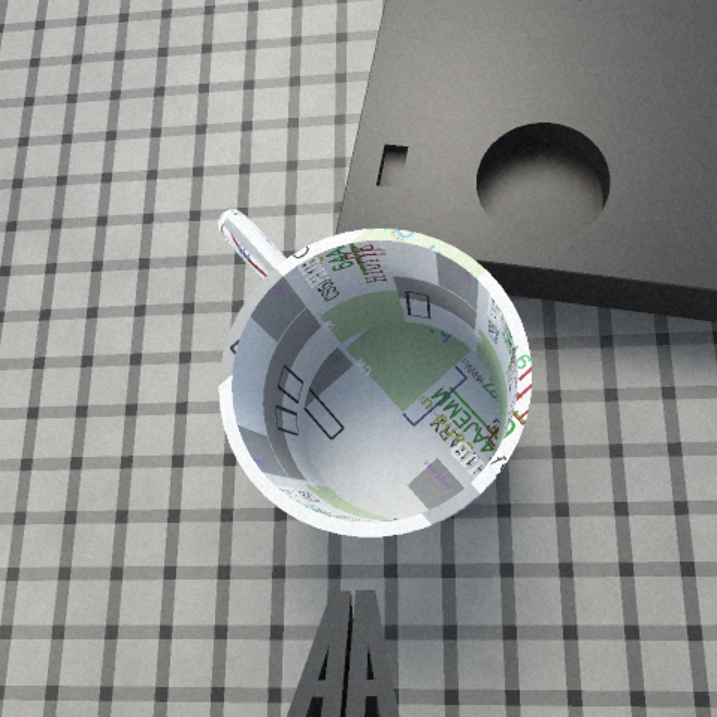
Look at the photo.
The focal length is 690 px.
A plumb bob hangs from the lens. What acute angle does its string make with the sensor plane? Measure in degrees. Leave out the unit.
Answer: 73
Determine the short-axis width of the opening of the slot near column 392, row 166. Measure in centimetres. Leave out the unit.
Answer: 1
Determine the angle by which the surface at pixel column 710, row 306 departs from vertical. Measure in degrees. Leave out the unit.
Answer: 0
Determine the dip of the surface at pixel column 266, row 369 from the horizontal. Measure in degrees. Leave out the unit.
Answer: 88
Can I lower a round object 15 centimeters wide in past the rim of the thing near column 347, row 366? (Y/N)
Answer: N
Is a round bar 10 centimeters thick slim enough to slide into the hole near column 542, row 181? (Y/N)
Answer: N
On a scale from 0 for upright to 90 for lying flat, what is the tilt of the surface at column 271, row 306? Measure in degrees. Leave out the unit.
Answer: 1
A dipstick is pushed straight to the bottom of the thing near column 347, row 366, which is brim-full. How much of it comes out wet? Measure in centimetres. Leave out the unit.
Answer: 7
